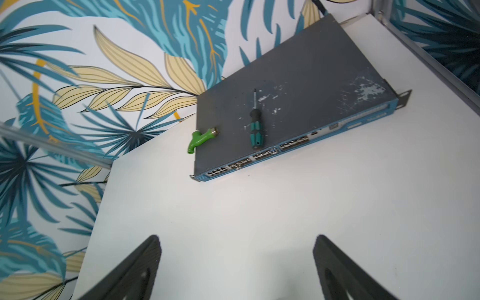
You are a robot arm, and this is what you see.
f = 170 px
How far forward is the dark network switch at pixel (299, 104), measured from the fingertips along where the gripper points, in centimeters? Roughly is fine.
31cm
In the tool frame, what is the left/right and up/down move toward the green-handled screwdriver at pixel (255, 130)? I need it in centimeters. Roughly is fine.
right: 4cm, down: 4cm
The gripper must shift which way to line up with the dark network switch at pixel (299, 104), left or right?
right
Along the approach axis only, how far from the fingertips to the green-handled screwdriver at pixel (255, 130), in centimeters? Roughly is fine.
28cm
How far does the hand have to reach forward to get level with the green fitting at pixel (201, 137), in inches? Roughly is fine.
14in
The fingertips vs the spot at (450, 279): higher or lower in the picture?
higher
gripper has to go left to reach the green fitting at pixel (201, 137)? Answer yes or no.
yes
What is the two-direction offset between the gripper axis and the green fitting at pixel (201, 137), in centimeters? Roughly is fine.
left: 10cm, down: 10cm
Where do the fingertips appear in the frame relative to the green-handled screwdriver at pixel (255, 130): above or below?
below
